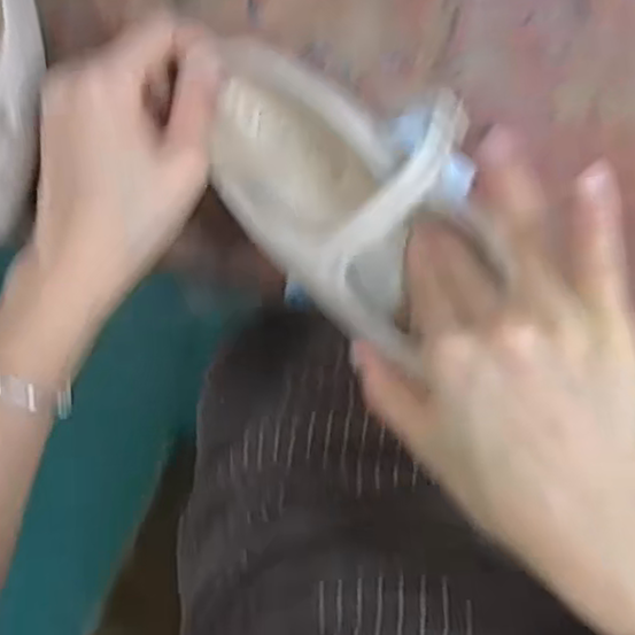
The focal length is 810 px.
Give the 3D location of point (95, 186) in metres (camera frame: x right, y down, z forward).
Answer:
(-0.091, -0.054, 0.323)

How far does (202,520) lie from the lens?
1.579ft

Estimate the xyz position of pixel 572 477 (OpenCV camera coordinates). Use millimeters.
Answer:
(88, 54, 307)

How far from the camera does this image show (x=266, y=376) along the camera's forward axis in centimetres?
50.7

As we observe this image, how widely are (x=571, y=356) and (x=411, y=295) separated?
0.084 meters

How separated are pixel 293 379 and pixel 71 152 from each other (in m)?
0.220

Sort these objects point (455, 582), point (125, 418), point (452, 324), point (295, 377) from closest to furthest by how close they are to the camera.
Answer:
1. point (452, 324)
2. point (455, 582)
3. point (295, 377)
4. point (125, 418)

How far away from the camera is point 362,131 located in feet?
1.123

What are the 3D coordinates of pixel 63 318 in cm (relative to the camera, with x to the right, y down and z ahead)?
(-10.4, 0.0, 32.8)

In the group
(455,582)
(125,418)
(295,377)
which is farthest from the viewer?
(125,418)

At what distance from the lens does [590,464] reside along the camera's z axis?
0.308 meters

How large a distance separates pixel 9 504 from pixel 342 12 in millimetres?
266

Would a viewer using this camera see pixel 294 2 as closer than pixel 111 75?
No

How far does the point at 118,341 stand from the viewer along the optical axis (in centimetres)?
105.3

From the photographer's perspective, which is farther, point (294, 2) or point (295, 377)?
point (295, 377)

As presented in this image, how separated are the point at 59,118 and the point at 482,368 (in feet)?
0.641

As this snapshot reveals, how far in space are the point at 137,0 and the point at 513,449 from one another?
257mm

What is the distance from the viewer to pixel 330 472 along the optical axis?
1.510 ft

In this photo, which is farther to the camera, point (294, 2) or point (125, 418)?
point (125, 418)

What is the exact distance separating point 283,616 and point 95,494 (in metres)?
0.689

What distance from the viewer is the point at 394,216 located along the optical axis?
341 millimetres

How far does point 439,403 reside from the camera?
1.065 feet

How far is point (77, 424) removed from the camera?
1040mm
